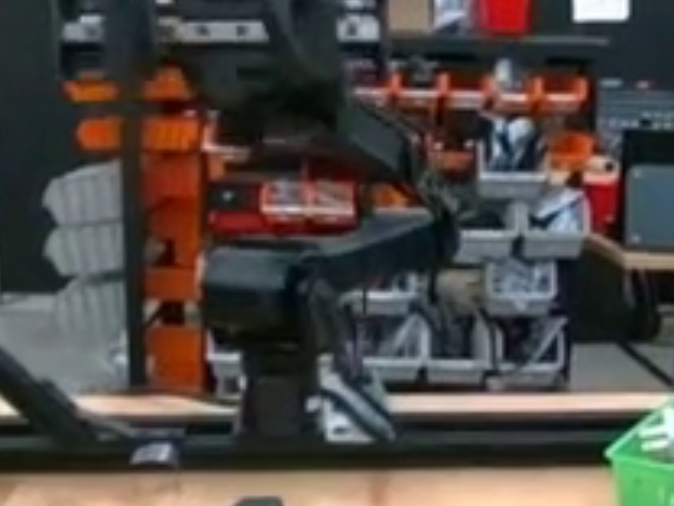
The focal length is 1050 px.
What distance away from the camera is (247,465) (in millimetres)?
720

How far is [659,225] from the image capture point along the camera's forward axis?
226.9 centimetres

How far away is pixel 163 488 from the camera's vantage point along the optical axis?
0.689 m

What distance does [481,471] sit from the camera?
724 millimetres

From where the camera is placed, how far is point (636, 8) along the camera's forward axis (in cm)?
504.8

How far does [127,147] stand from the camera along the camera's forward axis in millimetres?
2736

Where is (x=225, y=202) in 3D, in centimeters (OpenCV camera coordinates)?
(-27.9, -12.0, 271.0)

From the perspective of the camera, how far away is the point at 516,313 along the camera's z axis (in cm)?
237.1

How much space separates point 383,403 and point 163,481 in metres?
0.169

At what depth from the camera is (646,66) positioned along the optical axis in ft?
16.629

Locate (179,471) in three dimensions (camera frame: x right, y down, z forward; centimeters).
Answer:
(-10.8, 15.2, 72.2)

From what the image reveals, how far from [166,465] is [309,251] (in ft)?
0.575

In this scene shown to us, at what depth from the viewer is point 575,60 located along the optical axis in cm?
236.7

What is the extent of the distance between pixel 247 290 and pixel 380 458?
15.2 cm

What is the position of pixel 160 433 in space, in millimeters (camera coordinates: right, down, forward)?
(-123, 127, 733)
